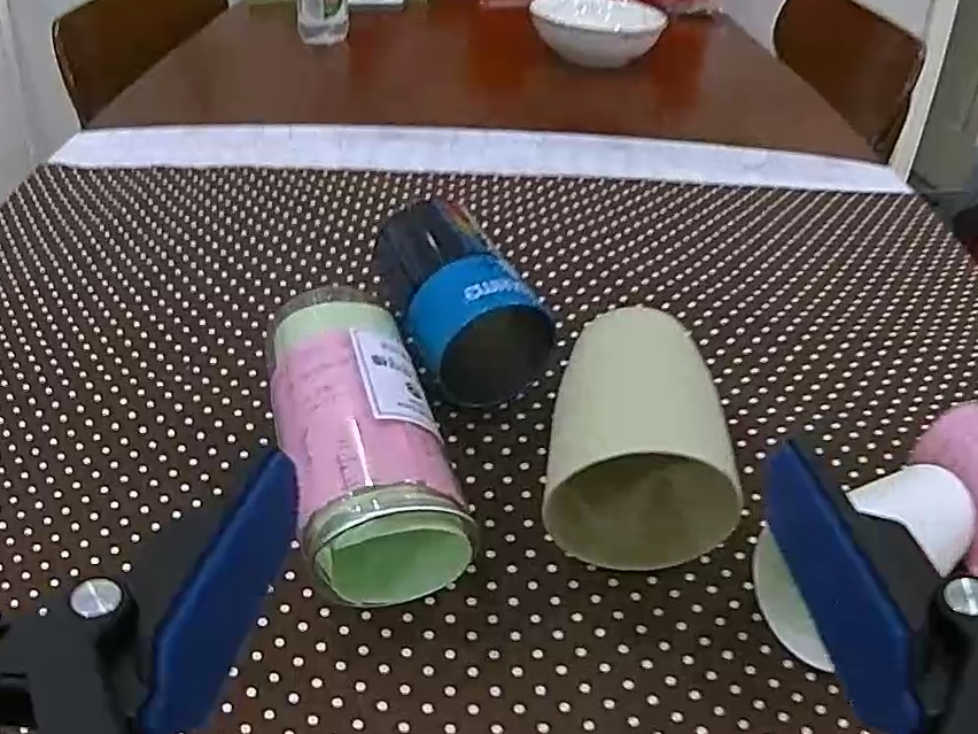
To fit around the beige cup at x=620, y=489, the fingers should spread 7.1 centimetres.
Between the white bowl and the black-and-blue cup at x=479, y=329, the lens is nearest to the black-and-blue cup.
